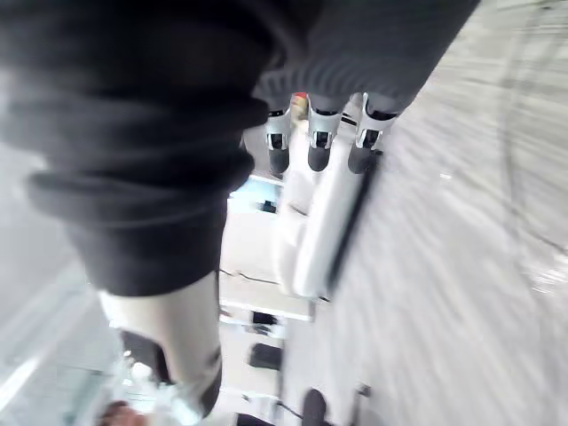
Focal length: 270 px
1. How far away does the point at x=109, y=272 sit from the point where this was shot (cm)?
It's roughly 7.7 centimeters from the lens.
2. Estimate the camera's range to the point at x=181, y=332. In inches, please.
Somewhere near 3.7 inches.
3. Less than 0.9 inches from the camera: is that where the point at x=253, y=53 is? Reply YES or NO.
NO
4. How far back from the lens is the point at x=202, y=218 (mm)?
75 millimeters, roughly.
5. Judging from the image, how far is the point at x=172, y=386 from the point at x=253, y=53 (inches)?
Looks like 5.4 inches.
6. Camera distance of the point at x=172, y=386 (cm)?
Maybe 12.5 centimeters.
